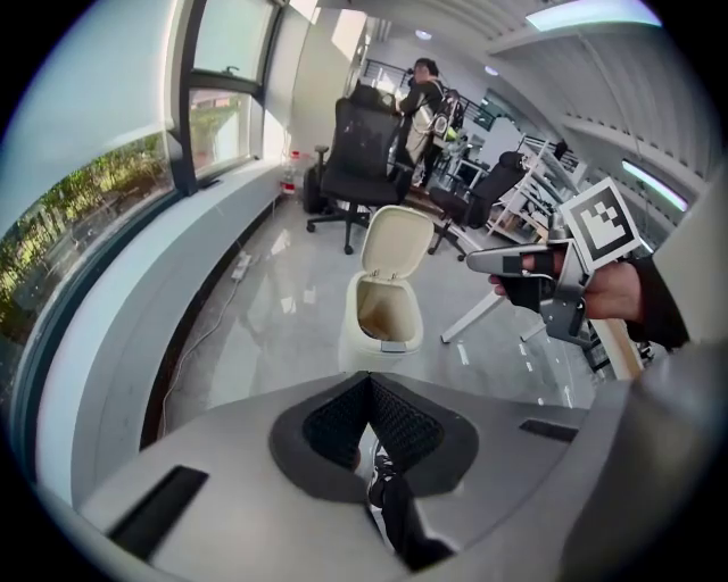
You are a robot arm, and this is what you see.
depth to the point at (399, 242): 0.506 m.
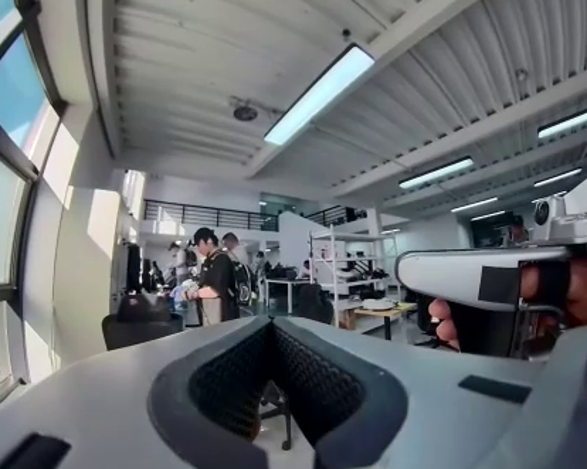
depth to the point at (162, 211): 4.730 m.
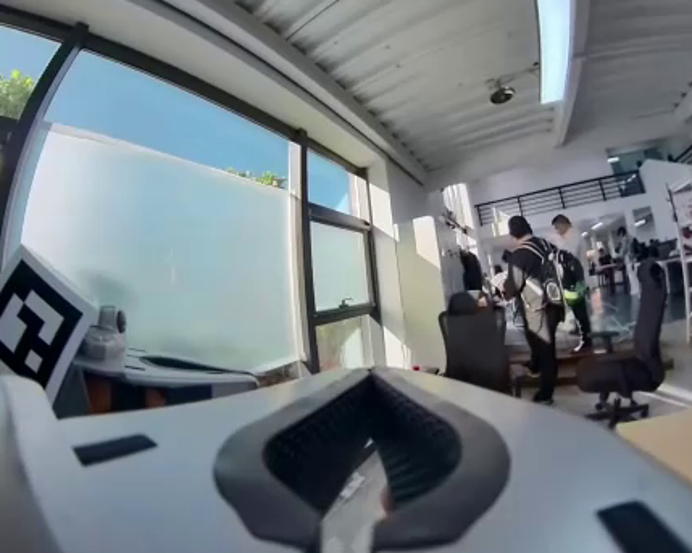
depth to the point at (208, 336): 1.269 m.
